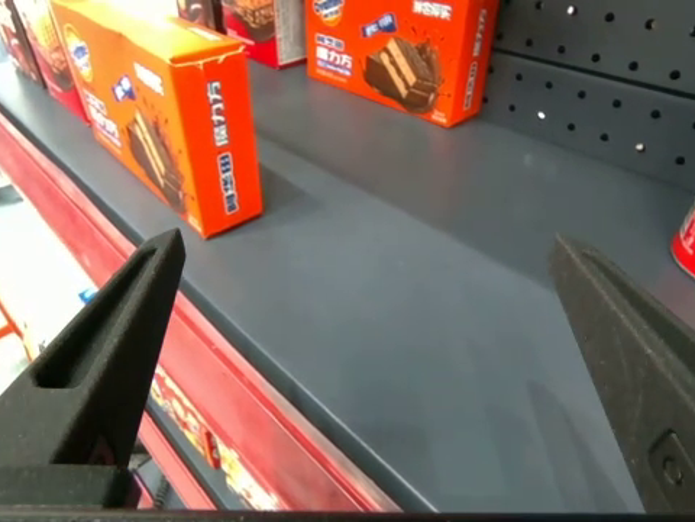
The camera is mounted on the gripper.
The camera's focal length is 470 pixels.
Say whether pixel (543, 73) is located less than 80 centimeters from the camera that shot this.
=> yes
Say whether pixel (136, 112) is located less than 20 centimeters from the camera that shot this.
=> no
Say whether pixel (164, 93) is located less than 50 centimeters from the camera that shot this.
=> yes
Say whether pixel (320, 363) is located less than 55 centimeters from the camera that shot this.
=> yes
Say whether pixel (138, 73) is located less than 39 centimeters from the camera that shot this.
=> yes
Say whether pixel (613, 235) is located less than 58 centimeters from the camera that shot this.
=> yes
